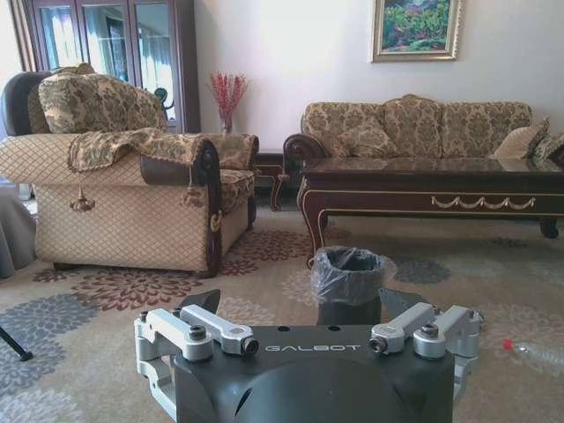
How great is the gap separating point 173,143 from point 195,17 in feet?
9.19

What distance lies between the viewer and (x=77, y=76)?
5.366 ft

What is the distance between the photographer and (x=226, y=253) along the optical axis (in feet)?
6.64

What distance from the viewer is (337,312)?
1134 millimetres

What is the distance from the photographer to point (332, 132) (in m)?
3.28

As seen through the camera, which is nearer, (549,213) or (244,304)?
(244,304)

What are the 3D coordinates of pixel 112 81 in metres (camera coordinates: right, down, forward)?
(-0.921, -0.731, 1.860)

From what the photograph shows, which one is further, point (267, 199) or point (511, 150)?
point (267, 199)

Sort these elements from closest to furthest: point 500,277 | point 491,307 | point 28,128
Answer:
point 491,307, point 28,128, point 500,277

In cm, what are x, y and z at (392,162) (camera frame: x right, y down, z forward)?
(64.0, -31.6, 202.3)

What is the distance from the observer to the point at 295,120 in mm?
3649

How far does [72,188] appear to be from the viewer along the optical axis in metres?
1.57

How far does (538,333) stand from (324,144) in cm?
203.4

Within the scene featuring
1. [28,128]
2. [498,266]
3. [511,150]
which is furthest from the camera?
[511,150]

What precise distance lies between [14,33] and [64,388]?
3795 millimetres

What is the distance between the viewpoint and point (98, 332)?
1.22m

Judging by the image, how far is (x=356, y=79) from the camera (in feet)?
11.43

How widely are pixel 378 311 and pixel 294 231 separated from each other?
4.384 ft

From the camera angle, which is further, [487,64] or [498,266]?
[487,64]

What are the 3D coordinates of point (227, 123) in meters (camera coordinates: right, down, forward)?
(-0.567, -0.956, 3.567)

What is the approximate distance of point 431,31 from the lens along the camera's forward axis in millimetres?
3289

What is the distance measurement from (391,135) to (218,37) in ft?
6.65

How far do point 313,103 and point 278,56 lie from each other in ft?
2.15
